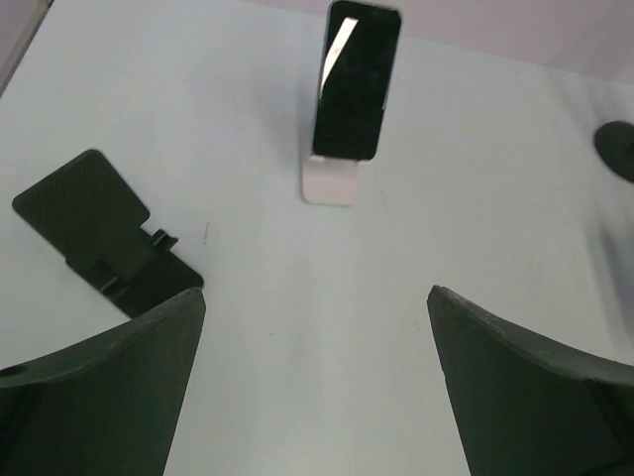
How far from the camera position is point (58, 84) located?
0.448 m

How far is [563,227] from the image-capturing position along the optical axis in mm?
516

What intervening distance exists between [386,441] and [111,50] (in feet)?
1.818

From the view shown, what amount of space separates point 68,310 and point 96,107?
9.46 inches

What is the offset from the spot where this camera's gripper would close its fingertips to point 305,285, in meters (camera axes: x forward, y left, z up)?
(0.259, 0.014, -0.028)

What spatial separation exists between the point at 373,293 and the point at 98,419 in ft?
1.174

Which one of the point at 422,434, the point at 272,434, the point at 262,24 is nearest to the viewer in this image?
the point at 272,434

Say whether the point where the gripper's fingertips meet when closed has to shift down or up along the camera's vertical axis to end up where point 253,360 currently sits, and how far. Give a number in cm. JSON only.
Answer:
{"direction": "down", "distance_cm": 9.5}

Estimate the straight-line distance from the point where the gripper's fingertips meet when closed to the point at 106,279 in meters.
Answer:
0.227

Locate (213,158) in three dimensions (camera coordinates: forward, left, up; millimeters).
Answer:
(450, 125, 97)

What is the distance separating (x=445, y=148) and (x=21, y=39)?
0.561 m

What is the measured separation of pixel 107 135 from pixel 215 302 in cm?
23.2

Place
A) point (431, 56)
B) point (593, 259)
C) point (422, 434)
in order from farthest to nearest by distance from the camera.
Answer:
point (431, 56) > point (593, 259) > point (422, 434)

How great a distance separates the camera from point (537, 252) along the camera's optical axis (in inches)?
19.28

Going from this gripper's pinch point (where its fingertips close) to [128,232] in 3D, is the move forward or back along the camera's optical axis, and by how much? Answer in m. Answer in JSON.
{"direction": "forward", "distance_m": 0.159}

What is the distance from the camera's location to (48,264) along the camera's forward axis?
36.3 cm

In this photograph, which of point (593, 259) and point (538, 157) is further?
point (538, 157)

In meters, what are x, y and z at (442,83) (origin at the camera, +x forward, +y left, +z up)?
(0.589, -0.186, 0.241)

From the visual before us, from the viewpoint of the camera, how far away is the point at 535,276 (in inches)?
18.65

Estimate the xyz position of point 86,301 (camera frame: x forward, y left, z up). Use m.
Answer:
(0.357, 0.217, -0.056)

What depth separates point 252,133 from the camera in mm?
476

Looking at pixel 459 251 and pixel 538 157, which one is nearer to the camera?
pixel 459 251

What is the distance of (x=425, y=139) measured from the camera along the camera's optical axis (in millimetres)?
532

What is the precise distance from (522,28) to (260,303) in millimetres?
576

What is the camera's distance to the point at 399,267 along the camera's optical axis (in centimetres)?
44.0

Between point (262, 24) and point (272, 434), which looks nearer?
point (272, 434)

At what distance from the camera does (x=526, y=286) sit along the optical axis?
1.524 ft
